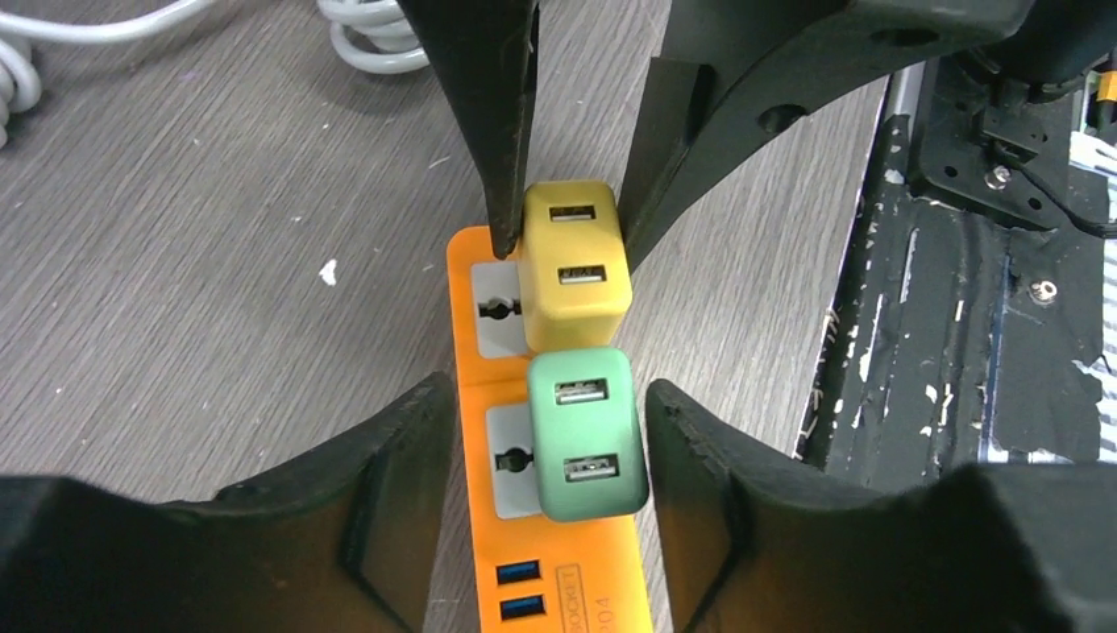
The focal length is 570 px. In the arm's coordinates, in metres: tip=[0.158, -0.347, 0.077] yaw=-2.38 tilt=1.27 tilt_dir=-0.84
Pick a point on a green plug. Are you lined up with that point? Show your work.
Green plug: at (592, 471)
Going straight down, the gripper lands at: (548, 388)
Offset right in the image ≈ 0.008 m
Offset up in the image ≈ -0.023 m
Image right, in the arm's axes = (cos(yaw), sin(yaw)) = (cos(-2.38), sin(-2.38)) = (-0.724, -0.690)
Image up, in the arm's axes = (-sin(yaw), cos(yaw)) = (0.690, -0.724)
Move = offset right × image right + offset up × image up = 0.008 × (-0.724, -0.690) + (-0.023) × (0.690, -0.724) = (-0.022, 0.011) m
Goal = tip + move = (0.158, -0.347) + (-0.022, 0.011) = (0.136, -0.336) m
Length of the move = √((-0.022)² + 0.011²) = 0.025 m
Lined up (within 0.02 m)? 0.025 ≥ 0.02, so no
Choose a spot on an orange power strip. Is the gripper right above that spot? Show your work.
Orange power strip: at (560, 570)
Going straight down, the gripper lands at: (548, 388)
Offset right in the image ≈ 0.005 m
Offset up in the image ≈ -0.045 m
Image right, in the arm's axes = (cos(yaw), sin(yaw)) = (cos(-2.38), sin(-2.38)) = (-0.724, -0.690)
Image up, in the arm's axes = (-sin(yaw), cos(yaw)) = (0.690, -0.724)
Move = offset right × image right + offset up × image up = 0.005 × (-0.724, -0.690) + (-0.045) × (0.690, -0.724) = (-0.035, 0.029) m
Goal = tip + move = (0.158, -0.347) + (-0.035, 0.029) = (0.123, -0.318) m
Length of the move = √((-0.035)² + 0.029²) = 0.045 m
Lined up (within 0.02 m)? 0.045 ≥ 0.02, so no
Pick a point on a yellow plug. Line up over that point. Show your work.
Yellow plug: at (576, 282)
Going straight down, the gripper lands at: (548, 388)
Offset right in the image ≈ 0.006 m
Offset up in the image ≈ 0.023 m
Image right, in the arm's axes = (cos(yaw), sin(yaw)) = (cos(-2.38), sin(-2.38)) = (-0.724, -0.690)
Image up, in the arm's axes = (-sin(yaw), cos(yaw)) = (0.690, -0.724)
Move = offset right × image right + offset up × image up = 0.006 × (-0.724, -0.690) + 0.023 × (0.690, -0.724) = (0.012, -0.021) m
Goal = tip + move = (0.158, -0.347) + (0.012, -0.021) = (0.170, -0.368) m
Length of the move = √(0.012² + (-0.021)²) = 0.024 m
Already lined up (within 0.02 m)? 0.024 ≥ 0.02, so no
